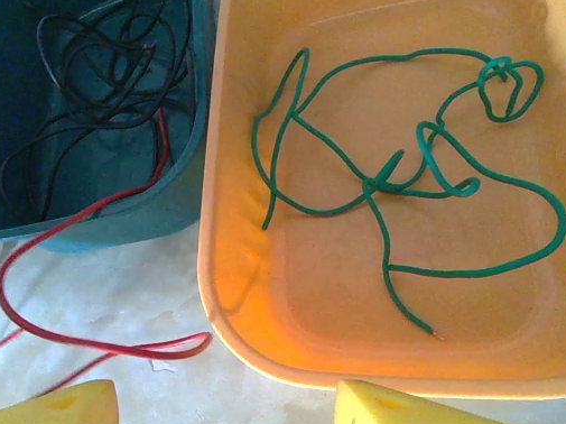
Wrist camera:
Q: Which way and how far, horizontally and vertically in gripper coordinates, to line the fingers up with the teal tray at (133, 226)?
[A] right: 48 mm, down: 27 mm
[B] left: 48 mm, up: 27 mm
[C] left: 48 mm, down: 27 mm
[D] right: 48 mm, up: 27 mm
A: C
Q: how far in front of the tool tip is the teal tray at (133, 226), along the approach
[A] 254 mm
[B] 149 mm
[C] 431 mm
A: B
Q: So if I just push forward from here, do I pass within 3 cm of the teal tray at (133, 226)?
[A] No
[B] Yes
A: A
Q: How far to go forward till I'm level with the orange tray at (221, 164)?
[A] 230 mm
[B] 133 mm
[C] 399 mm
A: B
